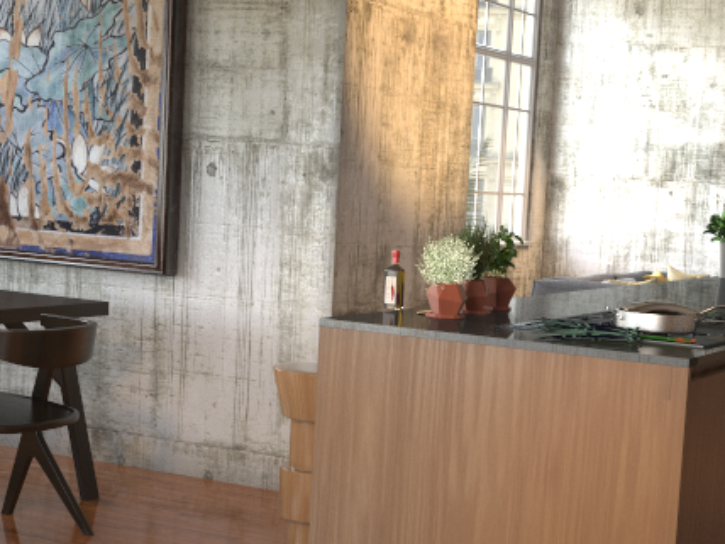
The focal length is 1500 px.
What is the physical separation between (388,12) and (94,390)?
2.71 m

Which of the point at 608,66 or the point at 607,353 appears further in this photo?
the point at 608,66

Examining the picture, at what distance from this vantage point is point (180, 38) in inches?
326

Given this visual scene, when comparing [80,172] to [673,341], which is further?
[80,172]

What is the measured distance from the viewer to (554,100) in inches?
758

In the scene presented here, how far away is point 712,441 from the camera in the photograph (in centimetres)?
450

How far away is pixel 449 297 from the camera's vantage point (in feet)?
16.7

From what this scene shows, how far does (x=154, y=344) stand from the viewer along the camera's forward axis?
852 cm

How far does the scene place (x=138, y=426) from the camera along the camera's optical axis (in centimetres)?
860

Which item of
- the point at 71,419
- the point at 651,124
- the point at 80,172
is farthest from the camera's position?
the point at 651,124

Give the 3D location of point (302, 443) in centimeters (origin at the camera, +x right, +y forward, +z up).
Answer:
(-23, 581, -66)

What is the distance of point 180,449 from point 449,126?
244cm

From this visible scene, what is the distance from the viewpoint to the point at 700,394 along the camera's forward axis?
14.3 ft

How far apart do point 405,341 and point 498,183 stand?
13741 mm

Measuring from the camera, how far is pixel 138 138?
844 cm

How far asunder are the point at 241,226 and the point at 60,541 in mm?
2082

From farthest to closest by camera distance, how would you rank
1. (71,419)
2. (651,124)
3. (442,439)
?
(651,124) > (71,419) > (442,439)

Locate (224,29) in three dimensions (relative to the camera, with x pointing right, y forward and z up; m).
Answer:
(-0.72, 8.21, 1.29)

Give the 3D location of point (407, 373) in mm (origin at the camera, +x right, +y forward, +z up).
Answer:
(141, 4706, -318)

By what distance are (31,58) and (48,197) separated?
2.58ft

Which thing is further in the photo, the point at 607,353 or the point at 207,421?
the point at 207,421

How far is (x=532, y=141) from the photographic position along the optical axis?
19.0 m

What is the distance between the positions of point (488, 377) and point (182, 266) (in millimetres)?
4090
